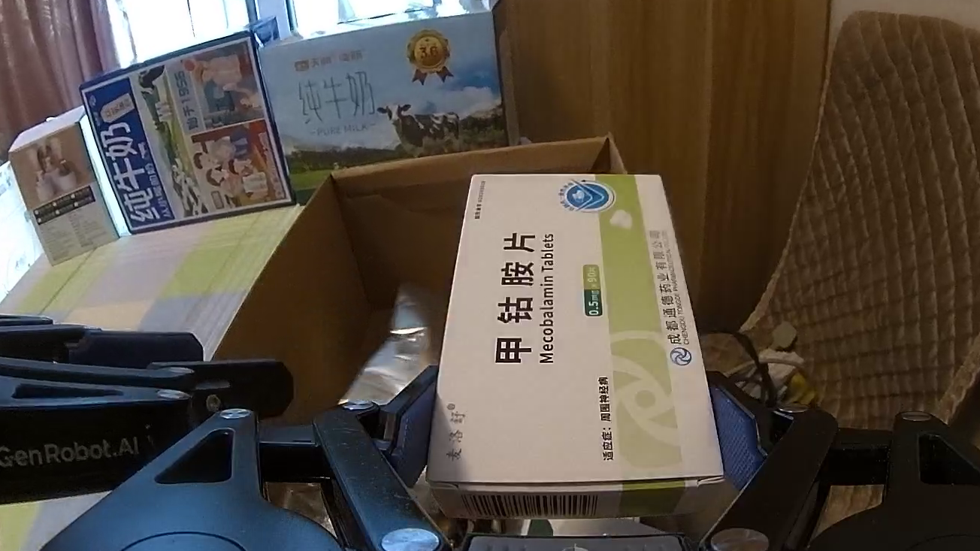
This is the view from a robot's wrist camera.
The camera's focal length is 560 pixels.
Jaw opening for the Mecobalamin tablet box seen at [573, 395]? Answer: 6.2 centimeters
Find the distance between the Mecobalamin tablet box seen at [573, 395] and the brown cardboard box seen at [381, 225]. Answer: 32.3 centimeters
